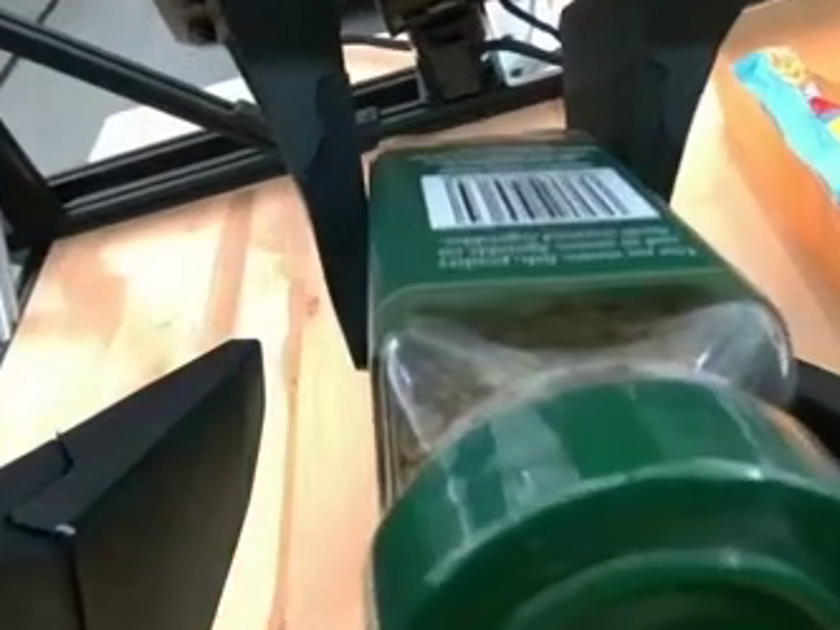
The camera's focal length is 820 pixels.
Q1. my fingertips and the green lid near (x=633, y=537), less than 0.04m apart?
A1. No

